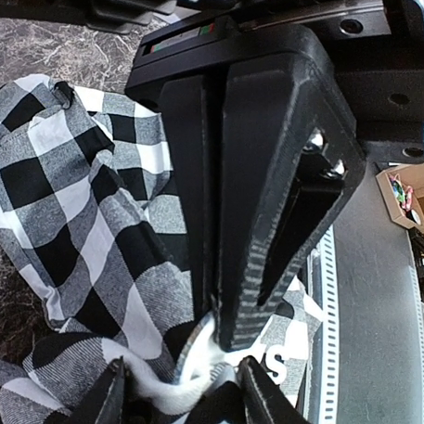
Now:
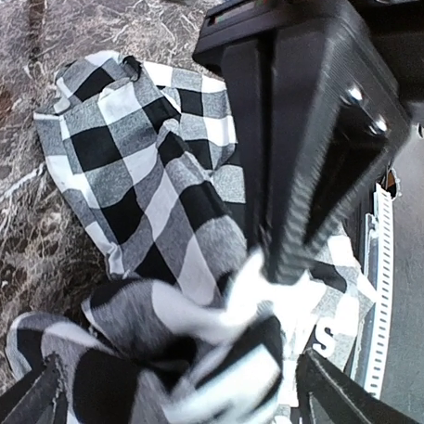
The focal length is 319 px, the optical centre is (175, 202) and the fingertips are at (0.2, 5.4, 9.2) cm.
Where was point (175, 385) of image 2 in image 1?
out of view
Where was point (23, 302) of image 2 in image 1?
out of view
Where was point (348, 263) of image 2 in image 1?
[293, 287]
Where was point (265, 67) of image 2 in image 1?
[214, 108]
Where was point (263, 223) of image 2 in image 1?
[214, 290]
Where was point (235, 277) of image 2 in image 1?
[187, 352]
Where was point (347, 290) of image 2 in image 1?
[295, 316]
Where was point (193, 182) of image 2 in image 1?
[129, 223]
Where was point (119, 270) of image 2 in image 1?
[58, 316]
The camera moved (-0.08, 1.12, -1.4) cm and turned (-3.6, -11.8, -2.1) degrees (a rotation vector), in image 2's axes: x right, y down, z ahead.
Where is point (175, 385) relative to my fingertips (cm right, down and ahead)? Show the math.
Same point in image 1: out of view, so can't triangulate
Depth ≈ 8.7 cm
Right of the camera ≈ 0.0 cm
Down from the camera ≈ 5.6 cm
Offset = (right, down, depth) - fingertips = (0.0, 5.6, 8.7) - (0.2, 5.4, 9.2) = (-0.2, 0.2, -0.5) cm
Is that point where the fingertips would close? yes
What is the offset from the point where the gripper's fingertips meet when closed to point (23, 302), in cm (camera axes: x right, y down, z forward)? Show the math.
Same point in image 1: out of view, so can't triangulate
Depth ≈ 22.7 cm
Right of the camera ≈ -12.2 cm
Down from the camera ≈ 8.0 cm
Offset = (right, down, depth) - fingertips = (-12.2, 8.0, 22.7) - (0.2, 5.4, 9.2) = (-12.4, 2.6, 13.5) cm
Is that point where the fingertips would close? no
